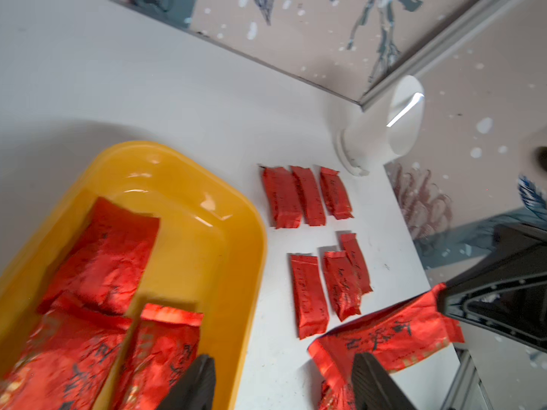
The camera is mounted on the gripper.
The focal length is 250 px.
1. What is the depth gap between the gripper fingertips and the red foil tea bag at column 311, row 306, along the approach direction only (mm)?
About 200 millimetres
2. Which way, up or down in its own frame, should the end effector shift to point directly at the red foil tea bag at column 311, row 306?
Down
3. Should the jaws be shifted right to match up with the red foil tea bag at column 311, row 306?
Yep
